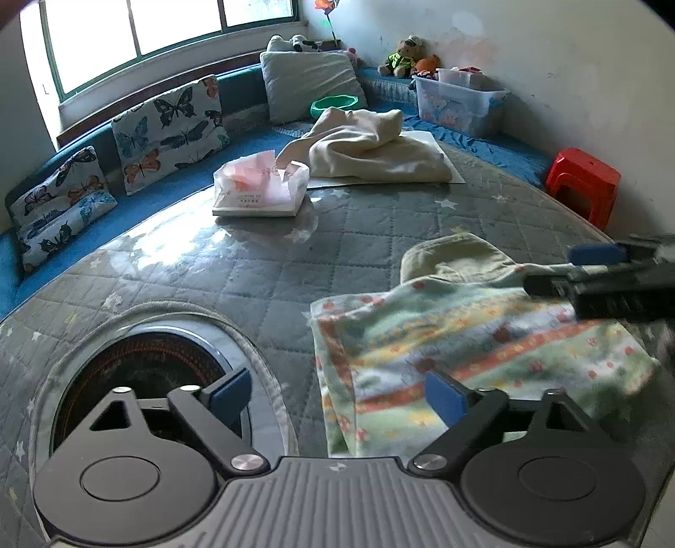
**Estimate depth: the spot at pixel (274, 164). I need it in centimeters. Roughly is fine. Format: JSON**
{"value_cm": 34}

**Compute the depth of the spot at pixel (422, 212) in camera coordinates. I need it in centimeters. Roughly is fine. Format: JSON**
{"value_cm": 38}

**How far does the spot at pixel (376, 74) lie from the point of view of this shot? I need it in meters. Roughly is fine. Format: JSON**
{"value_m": 1.61}

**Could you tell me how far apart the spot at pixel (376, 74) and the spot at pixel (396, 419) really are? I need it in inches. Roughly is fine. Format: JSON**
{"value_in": 81}

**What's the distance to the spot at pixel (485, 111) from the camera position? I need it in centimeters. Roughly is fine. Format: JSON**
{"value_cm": 115}

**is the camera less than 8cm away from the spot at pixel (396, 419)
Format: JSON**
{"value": false}

